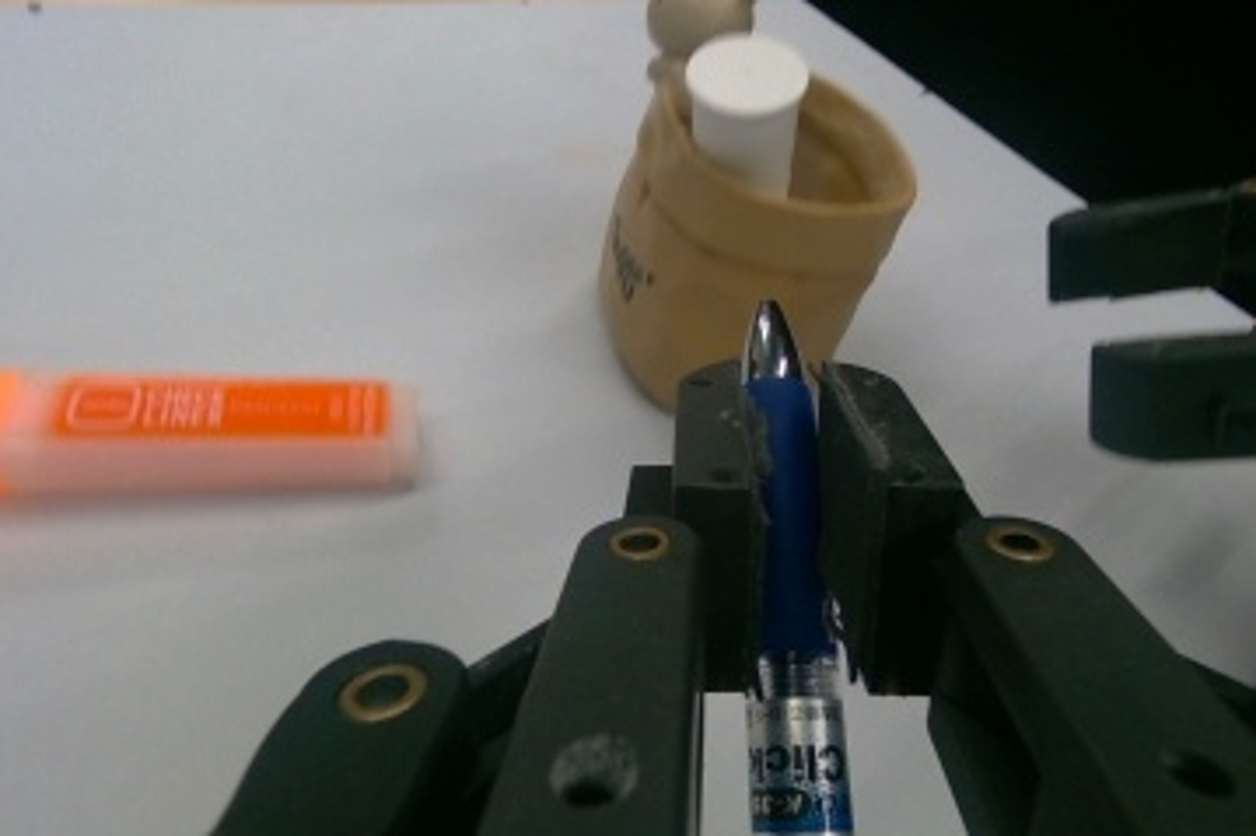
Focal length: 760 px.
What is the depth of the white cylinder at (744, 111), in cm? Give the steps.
Real size ≈ 2.3 cm
Edge pixels: (691, 102), (794, 121)
Size in the image = √((794 - 691)² + (121 - 102)²) = 105 px
Depth = focal length × real size / size in the image = 760 × 2.3 / 105 = 16.6 cm
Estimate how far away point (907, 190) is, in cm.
18.9
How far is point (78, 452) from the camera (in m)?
0.155
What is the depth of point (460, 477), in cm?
19.2
